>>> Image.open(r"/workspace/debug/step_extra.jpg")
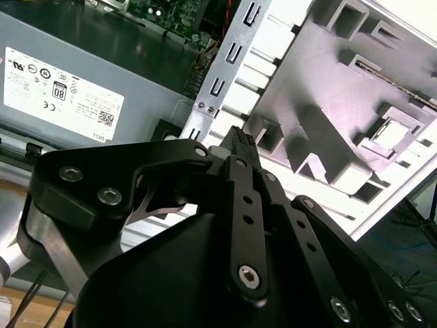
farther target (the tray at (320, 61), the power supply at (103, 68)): The tray
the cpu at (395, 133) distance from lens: 34.9 cm
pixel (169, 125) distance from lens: 19.2 cm
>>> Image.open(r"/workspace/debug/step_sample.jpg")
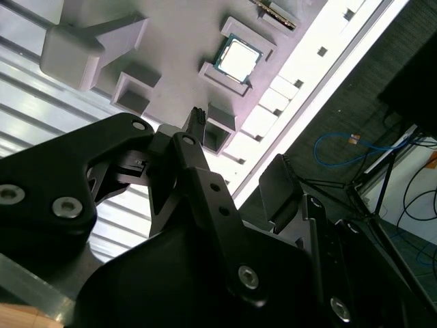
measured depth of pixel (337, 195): 143.3 cm
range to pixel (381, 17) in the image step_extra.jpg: 28.4 cm
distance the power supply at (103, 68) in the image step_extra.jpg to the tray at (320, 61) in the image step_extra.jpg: 24.9 cm
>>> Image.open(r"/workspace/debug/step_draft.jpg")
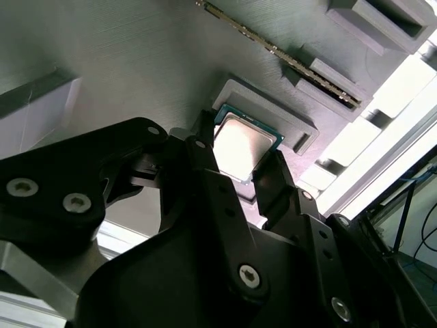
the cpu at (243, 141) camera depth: 14.7 cm
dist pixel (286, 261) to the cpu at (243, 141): 7.8 cm
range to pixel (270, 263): 7.8 cm
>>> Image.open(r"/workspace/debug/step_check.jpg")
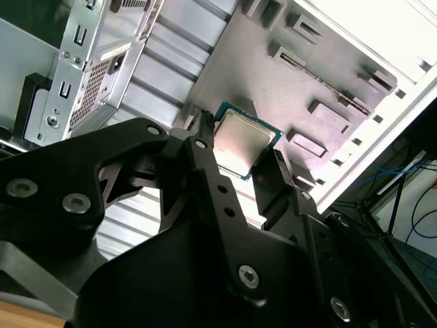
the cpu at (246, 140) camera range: 14.6 cm
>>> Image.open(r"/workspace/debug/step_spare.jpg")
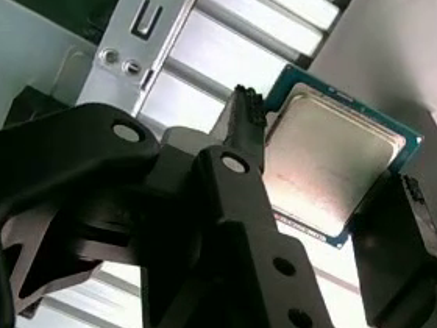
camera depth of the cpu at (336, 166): 14.7 cm
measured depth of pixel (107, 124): 11.1 cm
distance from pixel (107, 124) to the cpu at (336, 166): 6.0 cm
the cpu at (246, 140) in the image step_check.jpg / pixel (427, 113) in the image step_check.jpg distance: 131.5 cm
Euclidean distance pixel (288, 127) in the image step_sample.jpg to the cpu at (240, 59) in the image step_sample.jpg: 10.9 cm
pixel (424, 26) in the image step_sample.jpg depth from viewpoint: 102.8 cm
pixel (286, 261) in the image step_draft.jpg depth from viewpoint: 8.1 cm
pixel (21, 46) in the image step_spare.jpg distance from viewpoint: 19.9 cm
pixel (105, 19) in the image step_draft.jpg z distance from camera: 12.9 cm
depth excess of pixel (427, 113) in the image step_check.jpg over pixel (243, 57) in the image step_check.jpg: 79.9 cm
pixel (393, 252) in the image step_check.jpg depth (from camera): 107.4 cm
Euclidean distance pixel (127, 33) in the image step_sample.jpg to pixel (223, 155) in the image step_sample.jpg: 18.4 cm
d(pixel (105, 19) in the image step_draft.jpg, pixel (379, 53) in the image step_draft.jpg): 13.6 cm
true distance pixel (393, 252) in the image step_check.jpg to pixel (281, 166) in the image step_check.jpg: 120.3 cm
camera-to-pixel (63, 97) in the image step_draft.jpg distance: 14.1 cm
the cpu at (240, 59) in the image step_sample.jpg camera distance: 27.2 cm
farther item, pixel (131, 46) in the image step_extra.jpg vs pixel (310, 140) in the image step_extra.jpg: Pixel (310, 140) in the image step_extra.jpg
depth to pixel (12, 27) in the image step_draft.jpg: 13.1 cm
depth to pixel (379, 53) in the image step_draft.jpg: 13.5 cm
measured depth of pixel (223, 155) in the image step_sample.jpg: 35.8 cm
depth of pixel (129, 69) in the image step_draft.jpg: 14.1 cm
